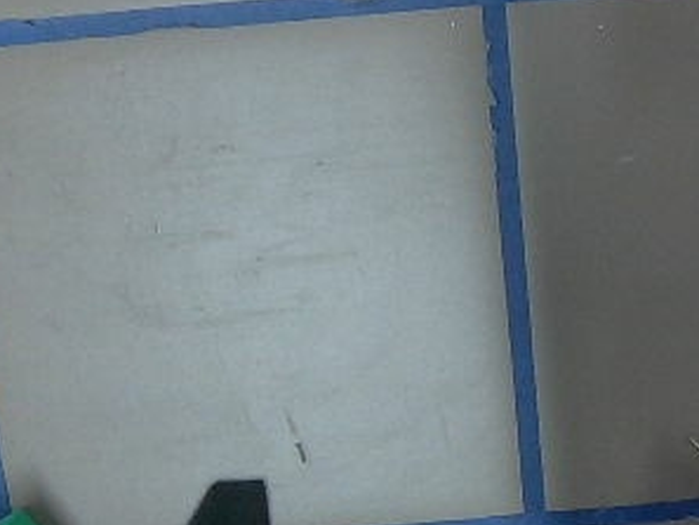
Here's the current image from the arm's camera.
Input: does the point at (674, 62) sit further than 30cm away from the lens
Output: yep
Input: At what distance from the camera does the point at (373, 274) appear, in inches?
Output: 19in
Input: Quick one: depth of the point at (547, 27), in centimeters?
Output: 44cm
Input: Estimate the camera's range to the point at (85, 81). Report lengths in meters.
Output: 0.47m
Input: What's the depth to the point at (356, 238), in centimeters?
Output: 47cm
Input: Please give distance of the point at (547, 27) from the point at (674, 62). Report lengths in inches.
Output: 2in
